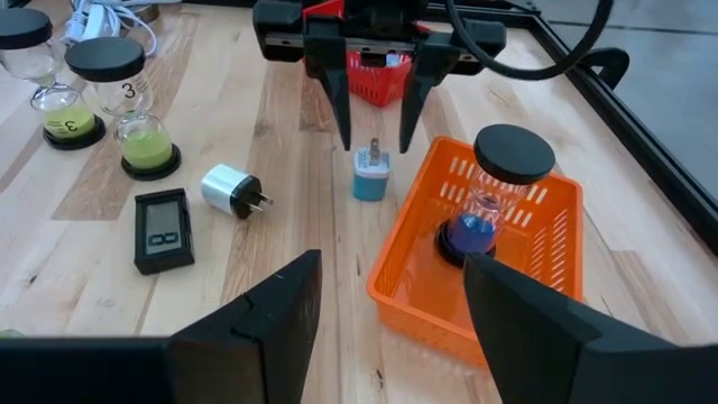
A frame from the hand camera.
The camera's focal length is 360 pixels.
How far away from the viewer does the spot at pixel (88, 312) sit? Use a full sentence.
Looking through the camera, the spot at pixel (88, 312) is about 0.227 metres away.

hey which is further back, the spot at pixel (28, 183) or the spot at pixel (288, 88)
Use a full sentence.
Of the spot at pixel (28, 183) and the spot at pixel (288, 88), the one farther from the camera is the spot at pixel (288, 88).

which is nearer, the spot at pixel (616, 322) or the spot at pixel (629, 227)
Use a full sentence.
Between the spot at pixel (616, 322) and the spot at pixel (629, 227), the one that comes first in depth is the spot at pixel (616, 322).

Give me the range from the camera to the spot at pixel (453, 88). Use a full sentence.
The z-distance from the camera to the spot at pixel (453, 88) is 0.446 metres.

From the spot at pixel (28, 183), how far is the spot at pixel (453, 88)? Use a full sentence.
The direct distance between the spot at pixel (28, 183) and the spot at pixel (453, 88) works out to 0.428 metres.

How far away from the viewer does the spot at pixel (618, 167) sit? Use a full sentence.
The camera sees the spot at pixel (618, 167) at a depth of 0.376 metres.

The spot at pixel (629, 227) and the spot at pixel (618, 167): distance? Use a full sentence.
A string stretched from the spot at pixel (629, 227) to the spot at pixel (618, 167) would measure 0.085 metres.

